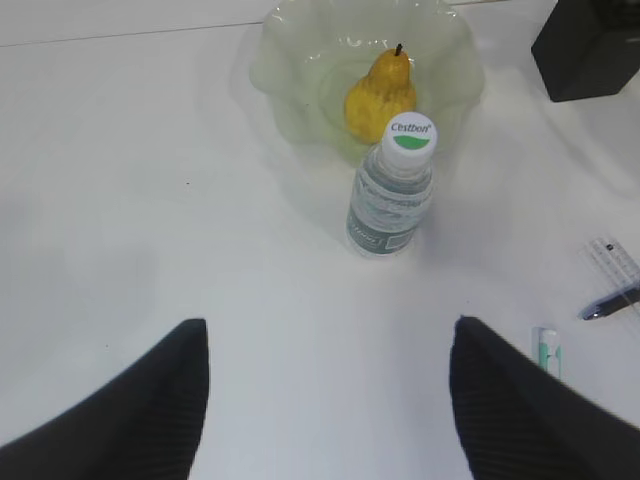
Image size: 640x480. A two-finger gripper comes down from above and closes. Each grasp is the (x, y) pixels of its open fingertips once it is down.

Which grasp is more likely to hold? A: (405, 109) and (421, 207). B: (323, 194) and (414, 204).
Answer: A

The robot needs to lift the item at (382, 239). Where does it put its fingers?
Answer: [[356, 160], [446, 166]]

